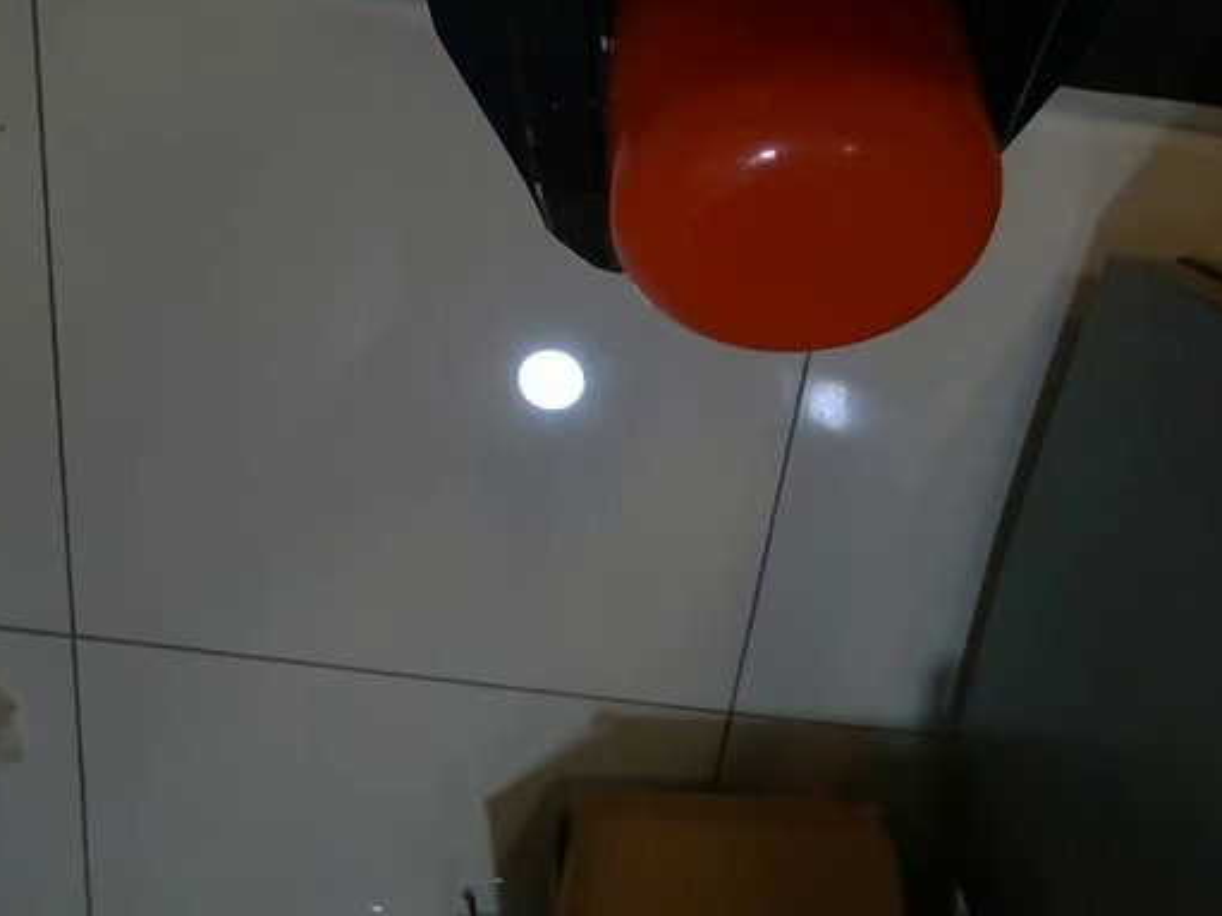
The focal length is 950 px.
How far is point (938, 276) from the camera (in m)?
0.070
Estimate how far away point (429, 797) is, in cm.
86.6
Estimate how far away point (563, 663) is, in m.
0.826
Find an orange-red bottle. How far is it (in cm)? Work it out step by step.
Position in the image: (807, 104)
Opposite edges: (611, 100), (981, 100)
Size in the image = 981 - 611 = 370 px
True size: about 2.6 cm
Distance = focal length * true size / size in the image = 950 * 2.6 / 370 = 6.7 cm
